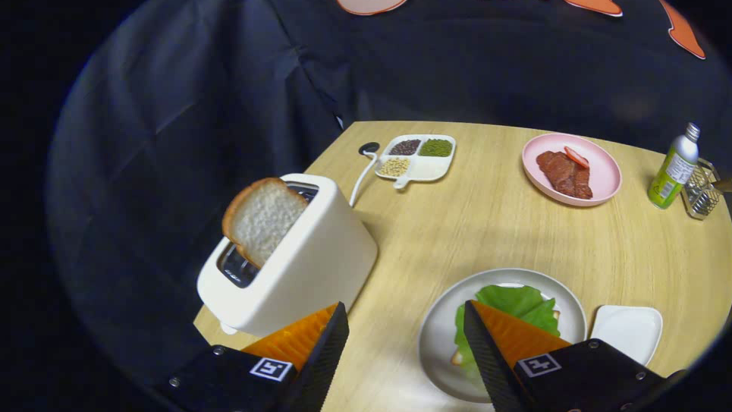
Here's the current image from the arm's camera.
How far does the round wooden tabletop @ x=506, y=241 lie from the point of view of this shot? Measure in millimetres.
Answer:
Approximately 324 millimetres.
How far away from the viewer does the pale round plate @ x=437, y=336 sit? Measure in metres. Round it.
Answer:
I'd estimate 0.25 metres.
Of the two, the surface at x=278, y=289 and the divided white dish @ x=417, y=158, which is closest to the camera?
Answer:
Closer: the surface at x=278, y=289
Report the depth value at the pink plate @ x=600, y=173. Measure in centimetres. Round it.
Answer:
It's 32 centimetres away.
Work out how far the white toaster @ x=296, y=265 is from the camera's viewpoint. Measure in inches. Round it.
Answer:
9 inches from the camera.
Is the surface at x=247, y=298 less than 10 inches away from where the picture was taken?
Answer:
Yes.
